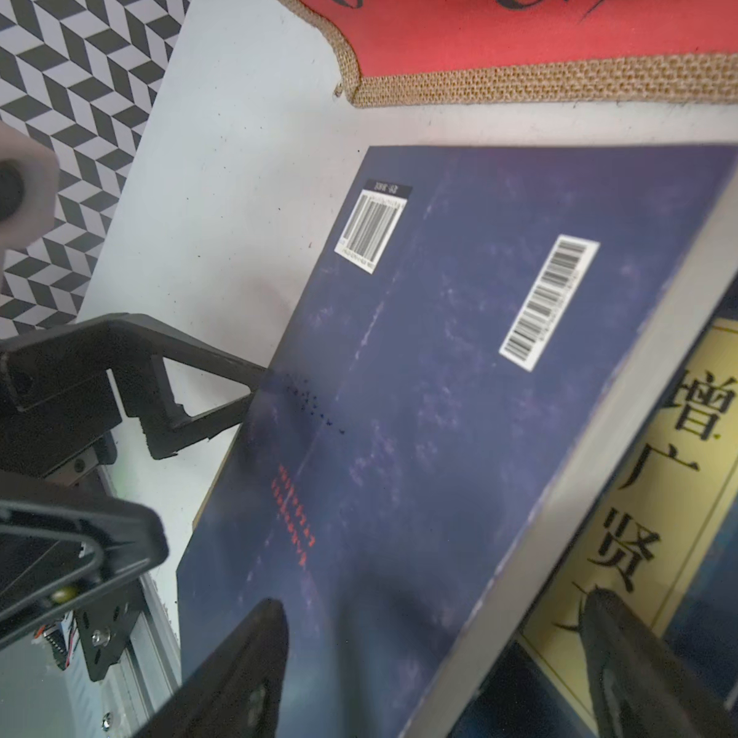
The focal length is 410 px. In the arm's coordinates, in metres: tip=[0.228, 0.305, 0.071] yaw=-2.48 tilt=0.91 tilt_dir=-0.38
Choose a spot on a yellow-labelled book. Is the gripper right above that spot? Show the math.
Yellow-labelled book: at (696, 448)
Where the gripper would land: (406, 617)
Offset right in the image ≈ 0.061 m
Offset up in the image ≈ 0.035 m
Image right, in the arm's axes = (cos(yaw), sin(yaw)) = (cos(-2.48), sin(-2.48)) = (-0.789, -0.614)
Image up, in the arm's axes = (-sin(yaw), cos(yaw)) = (0.614, -0.789)
Move = offset right * image right + offset up * image up = 0.061 * (-0.789, -0.614) + 0.035 * (0.614, -0.789) = (-0.027, -0.065) m
Target = tip + move = (0.228, 0.305) + (-0.027, -0.065) = (0.201, 0.240) m
Distance to move = sqrt((-0.027)^2 + (-0.065)^2) = 0.070 m
Lined up (within 0.02 m)? 0.070 >= 0.02, so no
